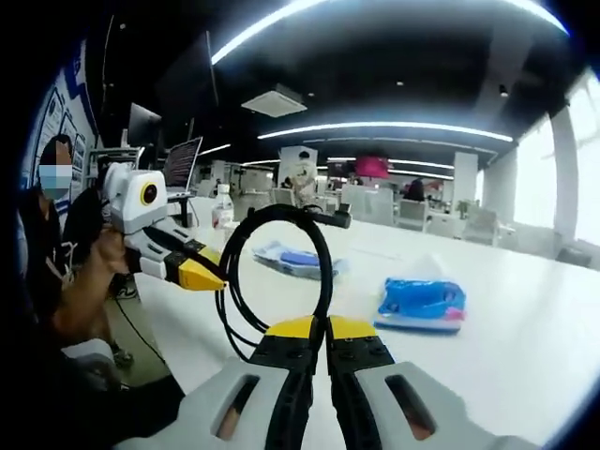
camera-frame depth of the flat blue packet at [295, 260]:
1.5 feet
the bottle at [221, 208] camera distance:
1.5 feet
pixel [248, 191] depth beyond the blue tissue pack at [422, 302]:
16.1 feet
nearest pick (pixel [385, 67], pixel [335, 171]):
pixel [385, 67]
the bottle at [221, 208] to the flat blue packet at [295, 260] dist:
0.7 feet
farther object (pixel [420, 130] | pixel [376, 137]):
pixel [376, 137]
